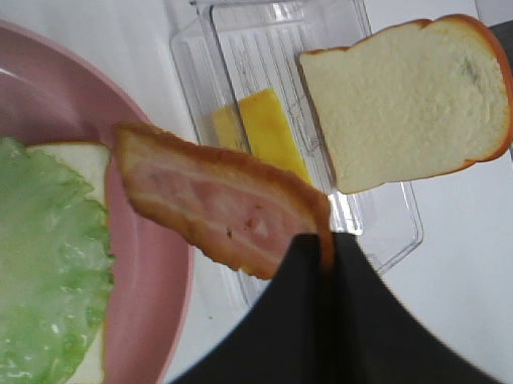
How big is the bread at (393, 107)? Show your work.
Physical size ≈ 13.2 cm
Opposite edges: (321, 129), (511, 73)
Size in pixels = √((511 - 321)² + (129 - 73)²) = 198 px
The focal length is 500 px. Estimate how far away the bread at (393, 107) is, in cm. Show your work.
Distance = focal length × physical size / size in pixels = 500 × 13.2 / 198 = 33.3 cm
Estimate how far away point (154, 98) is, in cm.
28.0
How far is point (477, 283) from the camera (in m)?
0.517
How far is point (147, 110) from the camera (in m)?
0.277
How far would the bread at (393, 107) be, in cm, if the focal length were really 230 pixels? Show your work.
Distance = focal length × physical size / size in pixels = 230 × 13.2 / 198 = 15.3 cm
